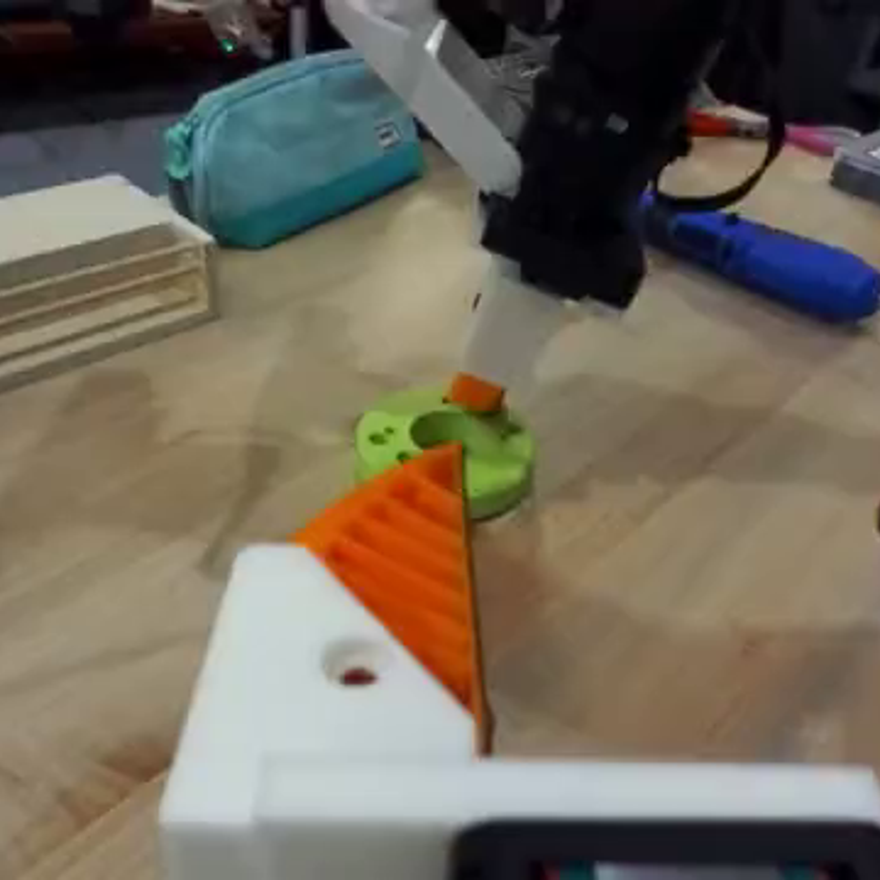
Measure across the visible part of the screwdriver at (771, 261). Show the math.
True size: about 4.1 cm
Opposite edges: (760, 291), (782, 234)
Size in pixels = sqrt((782 - 760)^2 + (291 - 234)^2) = 61 px
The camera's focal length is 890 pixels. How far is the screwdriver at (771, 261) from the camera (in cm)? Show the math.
Distance from the camera = focal length * true size / size in pixels = 890 * 4.1 / 61 = 59.8 cm
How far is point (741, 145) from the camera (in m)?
0.898
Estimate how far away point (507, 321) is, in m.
0.373
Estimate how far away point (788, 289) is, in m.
0.615
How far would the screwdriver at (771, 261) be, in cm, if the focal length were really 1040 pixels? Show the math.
Distance from the camera = focal length * true size / size in pixels = 1040 * 4.1 / 61 = 69.9 cm
